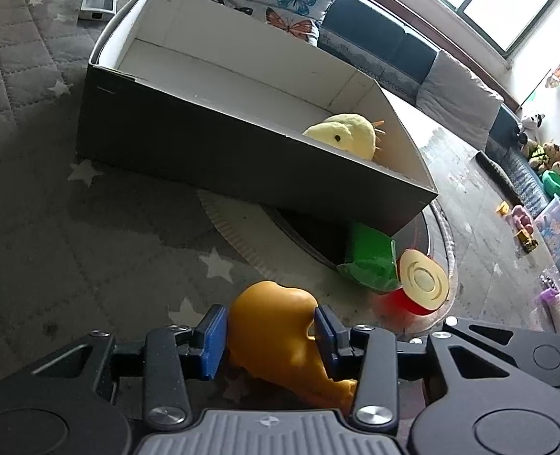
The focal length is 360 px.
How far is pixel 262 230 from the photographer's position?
0.796ft

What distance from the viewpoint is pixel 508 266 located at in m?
0.426

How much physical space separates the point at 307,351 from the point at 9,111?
0.817 feet

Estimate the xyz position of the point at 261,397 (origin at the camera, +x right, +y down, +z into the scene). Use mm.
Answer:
(-9, 88, 169)

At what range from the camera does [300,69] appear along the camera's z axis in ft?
1.170

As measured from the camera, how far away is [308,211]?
0.873ft

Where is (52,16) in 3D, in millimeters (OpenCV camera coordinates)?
(-250, -235, 281)

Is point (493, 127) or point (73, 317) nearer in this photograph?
point (73, 317)

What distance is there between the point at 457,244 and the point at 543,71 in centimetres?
272.1

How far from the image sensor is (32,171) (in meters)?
0.175

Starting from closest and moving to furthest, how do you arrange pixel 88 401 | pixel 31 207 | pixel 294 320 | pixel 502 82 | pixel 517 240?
pixel 88 401
pixel 294 320
pixel 31 207
pixel 517 240
pixel 502 82

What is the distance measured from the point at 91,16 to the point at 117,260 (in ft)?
1.006

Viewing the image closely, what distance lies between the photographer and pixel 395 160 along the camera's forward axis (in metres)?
0.321

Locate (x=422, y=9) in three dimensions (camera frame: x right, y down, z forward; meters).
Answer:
(1.012, -1.536, 2.017)

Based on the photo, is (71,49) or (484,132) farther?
(484,132)

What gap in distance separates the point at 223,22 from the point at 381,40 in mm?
1668

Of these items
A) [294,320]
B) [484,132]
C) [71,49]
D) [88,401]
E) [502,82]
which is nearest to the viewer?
[88,401]

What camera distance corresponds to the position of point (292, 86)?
37.1 centimetres

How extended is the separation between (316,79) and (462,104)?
6.025 feet

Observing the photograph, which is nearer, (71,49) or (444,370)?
(444,370)

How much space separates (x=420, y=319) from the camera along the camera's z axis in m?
0.266

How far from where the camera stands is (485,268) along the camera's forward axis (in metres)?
0.382

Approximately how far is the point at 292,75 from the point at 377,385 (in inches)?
13.85
